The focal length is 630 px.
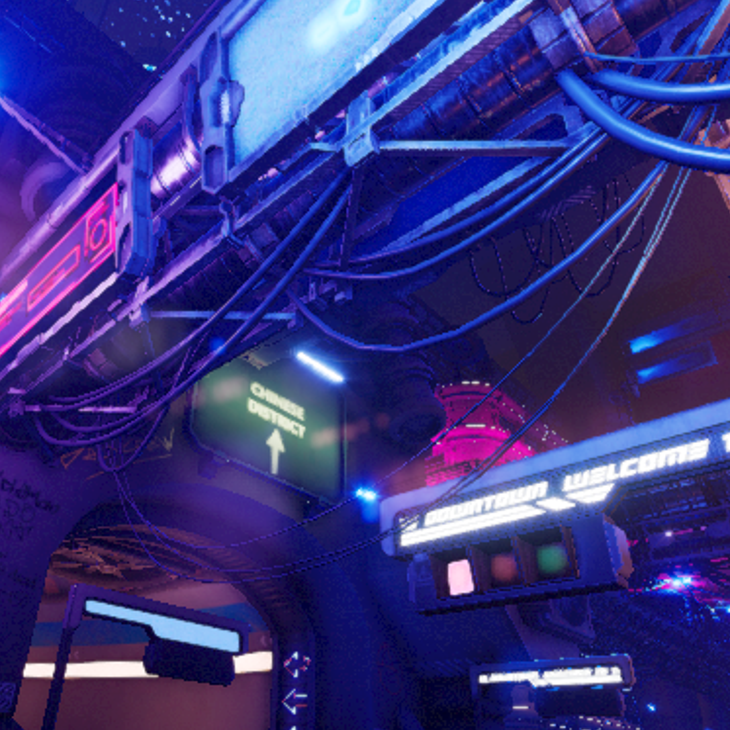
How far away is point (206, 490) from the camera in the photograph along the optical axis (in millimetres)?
20339

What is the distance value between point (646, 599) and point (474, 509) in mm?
31121

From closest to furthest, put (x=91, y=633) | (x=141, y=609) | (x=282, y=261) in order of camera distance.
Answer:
(x=282, y=261)
(x=141, y=609)
(x=91, y=633)

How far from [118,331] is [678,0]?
9.30 meters

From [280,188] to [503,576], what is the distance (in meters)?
5.92

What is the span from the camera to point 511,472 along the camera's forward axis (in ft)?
26.3

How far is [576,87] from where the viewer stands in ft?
24.7

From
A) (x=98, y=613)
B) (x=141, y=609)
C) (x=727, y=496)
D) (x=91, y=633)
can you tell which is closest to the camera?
(x=98, y=613)

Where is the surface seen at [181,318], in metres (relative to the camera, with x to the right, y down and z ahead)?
(-3.26, -0.80, 10.71)

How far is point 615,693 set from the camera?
62.2 feet

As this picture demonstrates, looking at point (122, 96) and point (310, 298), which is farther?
point (122, 96)

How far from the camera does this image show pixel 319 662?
24.4 meters

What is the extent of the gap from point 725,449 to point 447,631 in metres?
19.3

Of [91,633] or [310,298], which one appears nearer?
[310,298]

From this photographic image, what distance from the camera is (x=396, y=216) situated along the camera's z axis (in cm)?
1147

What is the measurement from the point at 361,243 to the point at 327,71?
401 cm

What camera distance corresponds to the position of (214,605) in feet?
90.9

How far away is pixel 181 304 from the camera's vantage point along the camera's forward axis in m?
11.1

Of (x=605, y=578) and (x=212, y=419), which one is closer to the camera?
(x=605, y=578)

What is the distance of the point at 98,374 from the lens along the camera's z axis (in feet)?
40.8

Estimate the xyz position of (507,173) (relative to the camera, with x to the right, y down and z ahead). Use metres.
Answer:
(1.84, -2.54, 9.04)

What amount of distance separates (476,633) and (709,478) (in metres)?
17.6

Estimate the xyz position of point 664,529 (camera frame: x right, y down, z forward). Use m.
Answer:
(15.68, 8.95, 35.27)
